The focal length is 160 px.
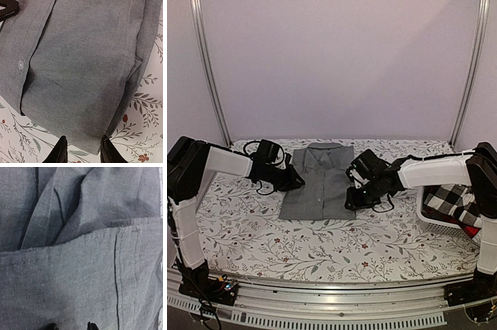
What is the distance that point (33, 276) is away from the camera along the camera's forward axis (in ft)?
0.29

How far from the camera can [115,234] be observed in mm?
127

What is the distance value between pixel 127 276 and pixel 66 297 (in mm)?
64

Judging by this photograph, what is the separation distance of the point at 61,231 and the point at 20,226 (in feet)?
0.10

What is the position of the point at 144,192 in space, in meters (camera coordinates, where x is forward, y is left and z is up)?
(0.194, -0.084, 0.074)

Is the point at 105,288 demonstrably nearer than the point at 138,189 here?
Yes

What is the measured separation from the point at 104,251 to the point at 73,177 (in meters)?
0.06

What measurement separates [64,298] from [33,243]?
0.04 metres

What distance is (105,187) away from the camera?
13.0cm

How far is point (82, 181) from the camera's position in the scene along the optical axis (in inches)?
4.70

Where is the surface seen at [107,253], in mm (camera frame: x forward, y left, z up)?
(123, -20, -4)

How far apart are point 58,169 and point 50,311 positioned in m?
0.10

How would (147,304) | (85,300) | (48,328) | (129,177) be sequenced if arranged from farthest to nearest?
(147,304)
(129,177)
(85,300)
(48,328)

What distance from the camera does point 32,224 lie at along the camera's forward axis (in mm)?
93

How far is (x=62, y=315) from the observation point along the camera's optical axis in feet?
0.33

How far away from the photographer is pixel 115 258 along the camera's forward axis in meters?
0.13

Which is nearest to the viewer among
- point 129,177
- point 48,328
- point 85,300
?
point 48,328

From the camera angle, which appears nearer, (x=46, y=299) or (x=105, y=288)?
(x=46, y=299)

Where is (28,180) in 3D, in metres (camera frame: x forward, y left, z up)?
(0.092, 0.033, 0.043)

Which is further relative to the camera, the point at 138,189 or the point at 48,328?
the point at 138,189

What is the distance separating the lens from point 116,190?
0.15 metres

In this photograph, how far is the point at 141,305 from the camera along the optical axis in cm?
16.7

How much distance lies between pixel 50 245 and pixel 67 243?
0.040 feet
